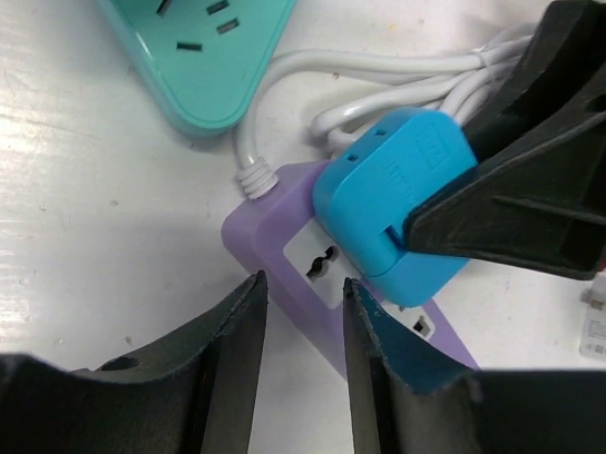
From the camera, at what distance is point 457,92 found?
0.197 metres

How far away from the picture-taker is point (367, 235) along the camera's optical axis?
0.146 metres

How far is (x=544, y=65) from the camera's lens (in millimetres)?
163

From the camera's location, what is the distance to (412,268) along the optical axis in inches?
6.11

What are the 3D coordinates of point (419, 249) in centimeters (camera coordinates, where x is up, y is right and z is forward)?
(-0.8, 4.0, 15.0)

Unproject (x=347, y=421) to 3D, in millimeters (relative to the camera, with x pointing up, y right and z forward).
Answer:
(-96, 22, 213)

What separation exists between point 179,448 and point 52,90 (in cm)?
13.2

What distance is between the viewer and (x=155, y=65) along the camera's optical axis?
0.440 feet

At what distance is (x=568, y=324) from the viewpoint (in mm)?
307

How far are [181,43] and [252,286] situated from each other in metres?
0.078

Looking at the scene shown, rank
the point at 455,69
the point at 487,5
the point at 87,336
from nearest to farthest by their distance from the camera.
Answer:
the point at 87,336, the point at 455,69, the point at 487,5

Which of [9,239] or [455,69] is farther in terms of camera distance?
[455,69]

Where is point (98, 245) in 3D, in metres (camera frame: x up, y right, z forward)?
(-0.007, -0.072, 0.157)

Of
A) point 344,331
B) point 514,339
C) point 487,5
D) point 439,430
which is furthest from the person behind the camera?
point 514,339

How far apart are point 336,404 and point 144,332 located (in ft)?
0.328

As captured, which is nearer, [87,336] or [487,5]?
[87,336]

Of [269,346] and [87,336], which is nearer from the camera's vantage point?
[87,336]

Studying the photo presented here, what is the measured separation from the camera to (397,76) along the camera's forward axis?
0.217 metres

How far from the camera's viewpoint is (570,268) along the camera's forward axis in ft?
0.535

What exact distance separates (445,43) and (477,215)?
0.421 feet

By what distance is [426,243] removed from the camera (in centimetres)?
15.0
